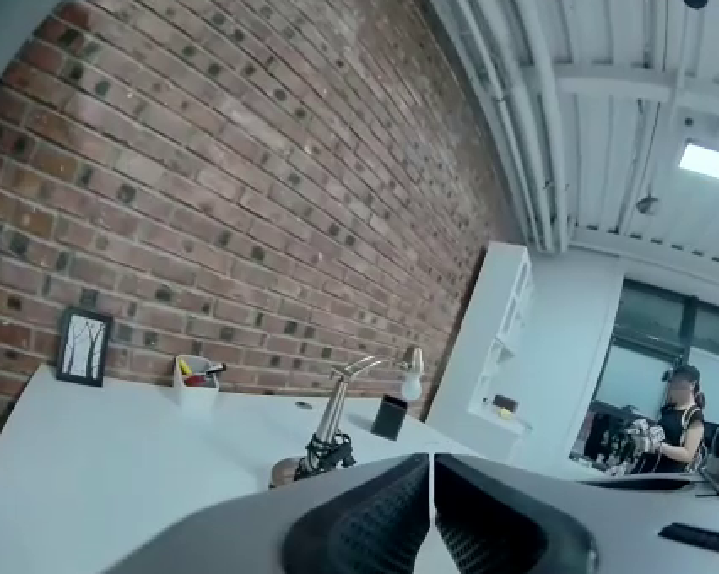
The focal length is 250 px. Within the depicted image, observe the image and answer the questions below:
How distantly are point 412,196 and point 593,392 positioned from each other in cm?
244.5

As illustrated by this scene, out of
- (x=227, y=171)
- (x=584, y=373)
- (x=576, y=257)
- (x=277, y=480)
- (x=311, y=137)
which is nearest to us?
(x=277, y=480)

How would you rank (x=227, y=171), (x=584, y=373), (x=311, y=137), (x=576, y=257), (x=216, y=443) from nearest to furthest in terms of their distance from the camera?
1. (x=216, y=443)
2. (x=227, y=171)
3. (x=311, y=137)
4. (x=584, y=373)
5. (x=576, y=257)

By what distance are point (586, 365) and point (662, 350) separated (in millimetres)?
1073

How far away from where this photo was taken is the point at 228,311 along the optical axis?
702mm

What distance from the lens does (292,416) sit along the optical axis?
703mm

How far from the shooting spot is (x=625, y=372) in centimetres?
165.6

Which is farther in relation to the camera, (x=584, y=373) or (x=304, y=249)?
(x=584, y=373)

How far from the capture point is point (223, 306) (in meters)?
0.693

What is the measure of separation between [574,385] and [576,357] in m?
0.292

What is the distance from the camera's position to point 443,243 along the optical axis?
134.9 centimetres

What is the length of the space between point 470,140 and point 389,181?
0.745 m

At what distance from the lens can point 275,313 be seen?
2.627 feet

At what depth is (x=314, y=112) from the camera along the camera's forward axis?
0.746 meters

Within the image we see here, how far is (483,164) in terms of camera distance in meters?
1.498

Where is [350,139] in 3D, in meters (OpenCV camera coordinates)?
(-0.049, -0.502, 0.851)

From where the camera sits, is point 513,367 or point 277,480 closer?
point 277,480

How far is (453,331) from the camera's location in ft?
5.415

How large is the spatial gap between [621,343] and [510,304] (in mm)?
1890

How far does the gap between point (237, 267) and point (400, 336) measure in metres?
0.827

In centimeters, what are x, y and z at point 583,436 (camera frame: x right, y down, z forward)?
(230.1, 154.7, 171.1)

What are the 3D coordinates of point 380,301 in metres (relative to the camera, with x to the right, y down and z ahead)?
(0.089, 0.061, 1.108)

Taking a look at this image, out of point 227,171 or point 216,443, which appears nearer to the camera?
point 216,443
